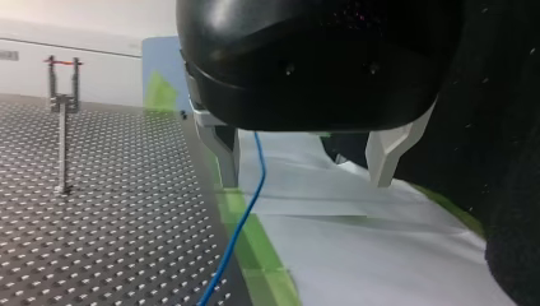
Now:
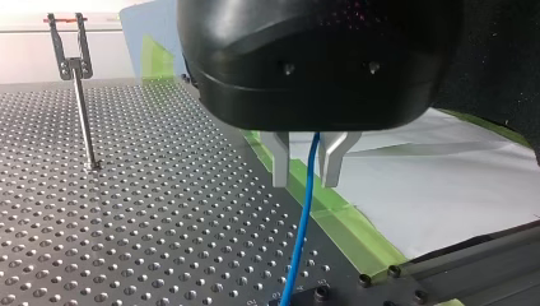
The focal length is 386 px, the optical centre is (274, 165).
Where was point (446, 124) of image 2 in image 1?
[413, 201]
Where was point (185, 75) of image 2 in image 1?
[183, 112]
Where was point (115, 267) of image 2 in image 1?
[44, 292]
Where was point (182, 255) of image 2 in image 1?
[110, 292]
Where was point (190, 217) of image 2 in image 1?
[131, 255]
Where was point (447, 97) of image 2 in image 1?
[422, 174]
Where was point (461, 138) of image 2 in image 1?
[422, 218]
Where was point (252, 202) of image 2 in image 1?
[195, 250]
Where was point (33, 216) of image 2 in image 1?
out of view
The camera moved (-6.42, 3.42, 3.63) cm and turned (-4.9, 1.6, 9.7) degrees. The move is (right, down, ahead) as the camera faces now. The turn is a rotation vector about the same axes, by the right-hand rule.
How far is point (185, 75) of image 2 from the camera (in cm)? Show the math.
Match in image 1: (183, 112)
Lens distortion: small
With the camera's turn undone = (183, 112) rotated by (4.9, -1.6, -9.7) degrees = (160, 95)
Parallax in x = 160 − 185 = -25 px
Pixels from centre = 160 − 274 = -114 px
Depth = (focal length × move right − pixels from centre × move ahead) ÷ parallax = (386 × (-6.42) − (-114) × 3.63) ÷ (-25) = (-2478.12 − (-413.82)) ÷ (-25) = -2064.3 ÷ (-25) = 82.6 cm
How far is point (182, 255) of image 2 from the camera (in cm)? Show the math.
Match in image 1: (110, 292)
Lens distortion: small
With the camera's turn undone = (110, 292) rotated by (4.9, -1.6, -9.7) degrees = (123, 284)
Parallax in x = 123 − 182 = -59 px
Pixels from centre = 123 − 274 = -151 px
Depth = (focal length × move right − pixels from centre × move ahead) ÷ parallax = (386 × (-6.42) − (-151) × 3.63) ÷ (-59) = (-2478.12 − (-548.13)) ÷ (-59) = -1929.99 ÷ (-59) = 32.7 cm
